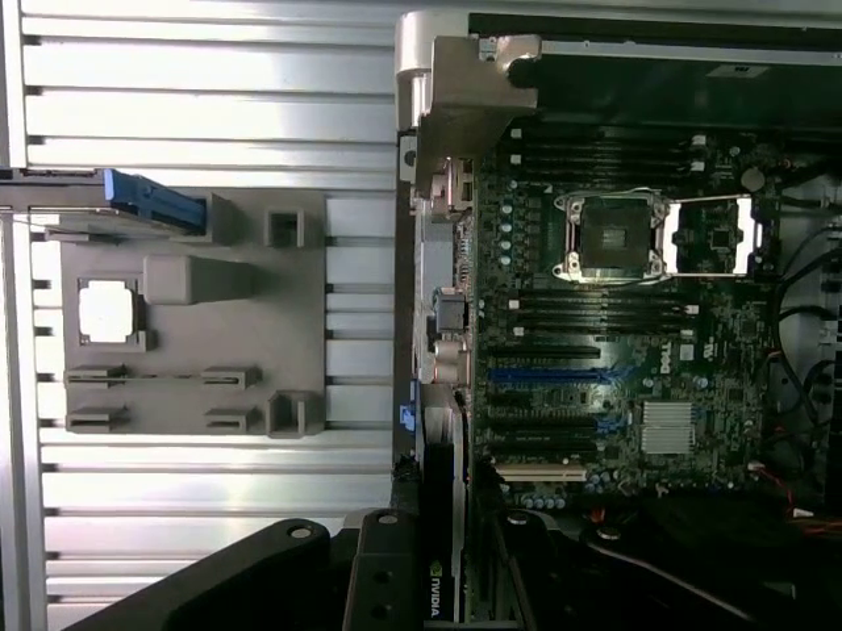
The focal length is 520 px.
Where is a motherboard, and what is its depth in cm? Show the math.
Location: (619, 249)
Opposite edges: (601, 494), (626, 130)
Span in the image = √((626 − 601)² + (494 − 130)²) = 365 px
Physical span ≈ 30.3 cm
Depth = focal length × physical span ÷ span in the image = 520 × 30.3 ÷ 365 = 43.2 cm
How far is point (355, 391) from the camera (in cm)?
45.0
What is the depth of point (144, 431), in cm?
44.1
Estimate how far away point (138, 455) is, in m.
0.449
